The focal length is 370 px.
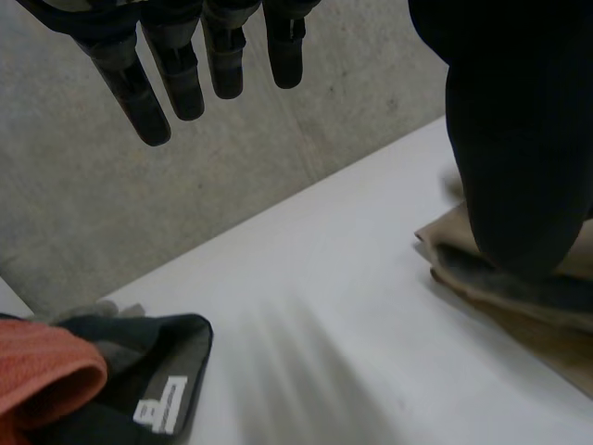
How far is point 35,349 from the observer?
263 mm

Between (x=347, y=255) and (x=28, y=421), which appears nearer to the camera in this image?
(x=28, y=421)

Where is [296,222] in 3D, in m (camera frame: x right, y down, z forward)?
(-0.002, -0.006, 0.597)

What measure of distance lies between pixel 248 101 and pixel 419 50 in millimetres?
366

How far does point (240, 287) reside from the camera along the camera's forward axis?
469mm

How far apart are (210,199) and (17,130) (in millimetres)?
316

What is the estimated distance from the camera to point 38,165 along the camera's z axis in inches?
22.93

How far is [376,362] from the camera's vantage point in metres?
0.276

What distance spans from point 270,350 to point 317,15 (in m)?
0.590

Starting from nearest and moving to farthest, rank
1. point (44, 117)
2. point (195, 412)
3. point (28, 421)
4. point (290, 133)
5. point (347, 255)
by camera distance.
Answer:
point (28, 421), point (195, 412), point (347, 255), point (44, 117), point (290, 133)

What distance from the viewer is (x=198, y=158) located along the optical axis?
2.147 ft

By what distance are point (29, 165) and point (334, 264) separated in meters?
0.519

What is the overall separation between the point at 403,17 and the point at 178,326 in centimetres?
68.9

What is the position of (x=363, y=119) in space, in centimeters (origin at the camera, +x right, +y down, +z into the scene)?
(13.4, -21.5, 73.4)

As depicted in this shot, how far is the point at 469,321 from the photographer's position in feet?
0.899

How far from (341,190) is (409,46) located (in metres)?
0.340

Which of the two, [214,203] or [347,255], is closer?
[347,255]

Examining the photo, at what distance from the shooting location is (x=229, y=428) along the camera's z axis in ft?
0.902

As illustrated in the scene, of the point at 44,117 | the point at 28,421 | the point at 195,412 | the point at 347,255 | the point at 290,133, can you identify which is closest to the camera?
the point at 28,421

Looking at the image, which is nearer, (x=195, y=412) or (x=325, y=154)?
(x=195, y=412)

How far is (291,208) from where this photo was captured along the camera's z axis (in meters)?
0.668

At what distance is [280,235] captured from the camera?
0.574m

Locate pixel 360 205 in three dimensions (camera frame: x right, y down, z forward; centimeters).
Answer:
(9.5, -3.0, 54.7)
